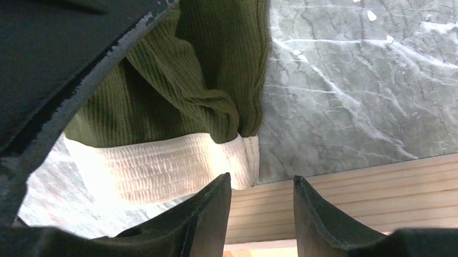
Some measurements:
Counting only the direction the gripper points, the green fabric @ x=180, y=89 is ahead of the jaw tips by 1 inch.
